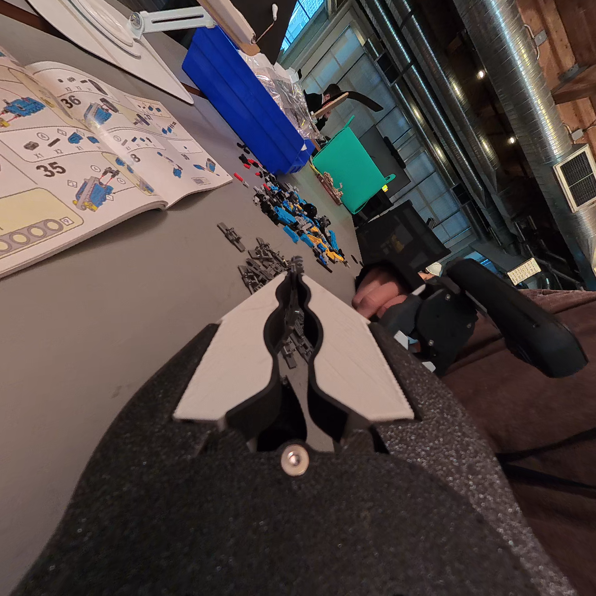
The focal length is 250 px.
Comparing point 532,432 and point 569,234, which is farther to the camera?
point 569,234

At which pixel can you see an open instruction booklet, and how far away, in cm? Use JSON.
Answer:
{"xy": [97, 155], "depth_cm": 16.8}

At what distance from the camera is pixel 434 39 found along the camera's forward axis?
401.0 cm

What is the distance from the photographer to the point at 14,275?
0.115 m

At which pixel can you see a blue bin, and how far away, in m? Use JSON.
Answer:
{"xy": [245, 100], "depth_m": 0.502}

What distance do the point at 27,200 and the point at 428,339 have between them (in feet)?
0.947

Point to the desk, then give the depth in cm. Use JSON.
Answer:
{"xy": [135, 322], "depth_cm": 14.6}

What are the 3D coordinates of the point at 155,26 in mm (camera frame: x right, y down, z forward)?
(-212, -406, 374)

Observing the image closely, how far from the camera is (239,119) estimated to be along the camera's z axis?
52.3cm

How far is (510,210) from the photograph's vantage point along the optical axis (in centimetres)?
492.7

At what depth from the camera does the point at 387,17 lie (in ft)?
14.574

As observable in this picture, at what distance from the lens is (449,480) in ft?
0.170

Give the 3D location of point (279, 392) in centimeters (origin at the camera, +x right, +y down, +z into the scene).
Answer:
(-0.6, 3.0, 8.0)

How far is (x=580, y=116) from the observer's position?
314.3 cm

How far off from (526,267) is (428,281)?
400.4 centimetres

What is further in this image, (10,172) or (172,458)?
(10,172)

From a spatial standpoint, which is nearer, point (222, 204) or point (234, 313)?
point (234, 313)

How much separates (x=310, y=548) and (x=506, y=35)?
4129mm

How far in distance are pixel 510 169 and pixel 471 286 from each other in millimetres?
6204

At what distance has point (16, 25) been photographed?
0.207 meters
